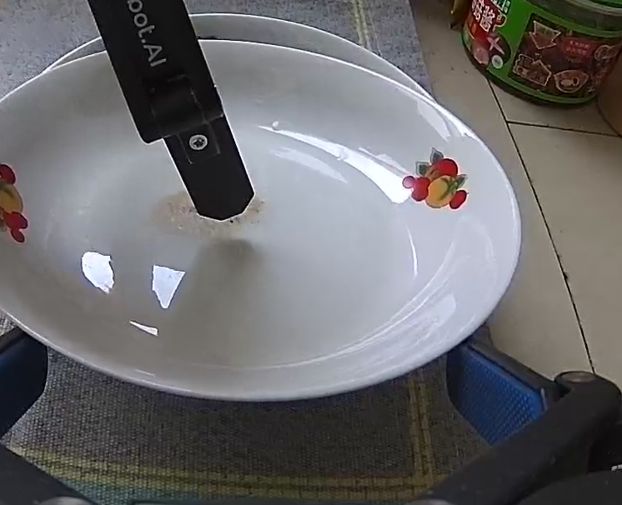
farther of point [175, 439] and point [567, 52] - Point [567, 52]
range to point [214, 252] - 153 millimeters
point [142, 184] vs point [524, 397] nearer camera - Point [524, 397]
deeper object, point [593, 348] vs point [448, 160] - Point [593, 348]
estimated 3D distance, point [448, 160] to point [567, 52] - 190 millimeters
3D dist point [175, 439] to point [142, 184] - 82 millimeters
